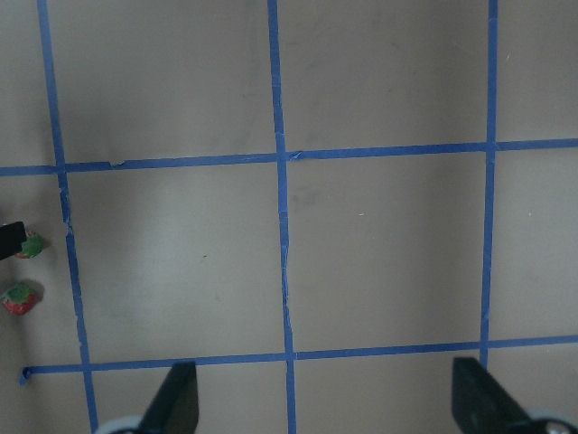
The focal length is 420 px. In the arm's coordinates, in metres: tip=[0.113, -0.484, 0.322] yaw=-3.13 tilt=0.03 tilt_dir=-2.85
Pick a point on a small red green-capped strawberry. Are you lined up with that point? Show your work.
Small red green-capped strawberry: at (19, 298)
Going straight down, the gripper lands at: (295, 241)
Offset right in the image ≈ -0.312 m
Offset up in the image ≈ -0.052 m
Image right, in the arm's axes = (cos(yaw), sin(yaw)) = (cos(-3.13), sin(-3.13)) = (-1.000, -0.012)
Image up, in the arm's axes = (-sin(yaw), cos(yaw)) = (0.012, -1.000)
Move = offset right * image right + offset up * image up = -0.312 * (-1.000, -0.012) + (-0.052) * (0.012, -1.000) = (0.311, 0.056) m
Goal = tip + move = (0.113, -0.484) + (0.311, 0.056) = (0.424, -0.428) m
Distance to move = sqrt(0.311^2 + 0.056^2) = 0.316 m
Lined up (within 0.02 m)? 0.316 >= 0.02, so no
